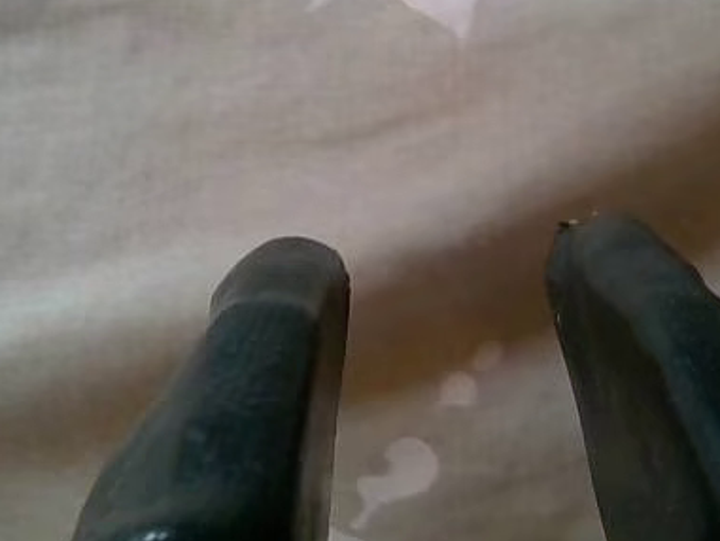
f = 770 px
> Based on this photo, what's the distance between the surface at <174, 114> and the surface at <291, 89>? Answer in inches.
0.9 in.
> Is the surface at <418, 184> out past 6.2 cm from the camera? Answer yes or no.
Yes.
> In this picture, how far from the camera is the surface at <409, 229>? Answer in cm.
13.8 cm.
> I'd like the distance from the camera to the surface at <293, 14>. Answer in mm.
151 mm.
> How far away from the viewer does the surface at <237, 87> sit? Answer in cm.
14.9 cm.
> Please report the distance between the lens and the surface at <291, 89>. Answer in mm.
148 mm.
